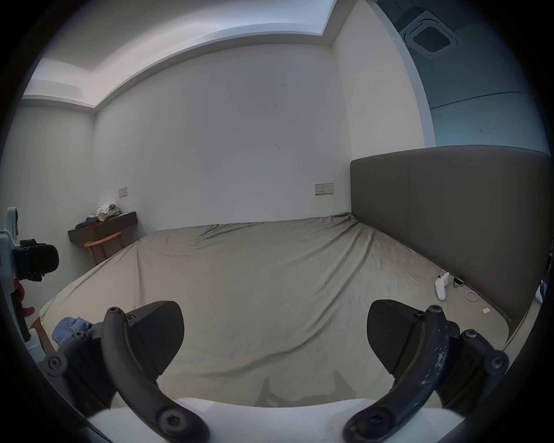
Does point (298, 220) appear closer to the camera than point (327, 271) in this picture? No.
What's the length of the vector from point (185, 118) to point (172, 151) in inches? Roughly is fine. 13
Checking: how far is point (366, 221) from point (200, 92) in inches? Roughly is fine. 74
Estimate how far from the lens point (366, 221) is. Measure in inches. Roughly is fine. 45
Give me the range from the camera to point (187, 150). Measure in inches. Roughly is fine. 50
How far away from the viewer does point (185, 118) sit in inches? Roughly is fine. 47
